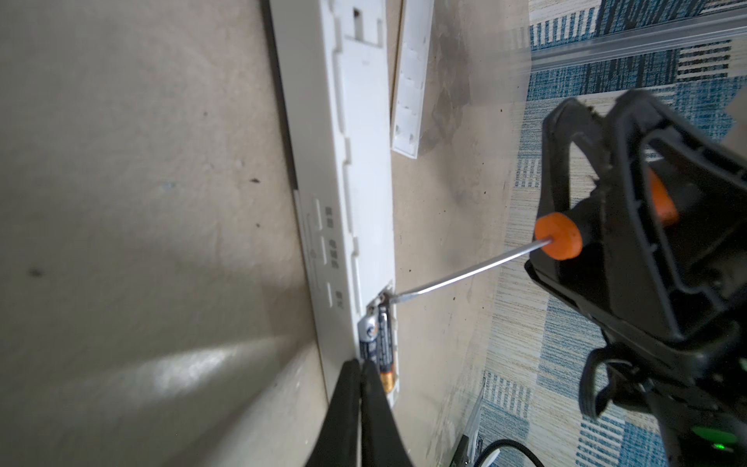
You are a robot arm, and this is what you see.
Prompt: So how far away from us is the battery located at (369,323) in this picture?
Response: In this image, the depth of the battery located at (369,323) is roughly 3 inches.

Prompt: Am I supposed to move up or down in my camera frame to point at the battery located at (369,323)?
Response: For the fingers to point right at the battery located at (369,323), the wrist-cam view says move up.

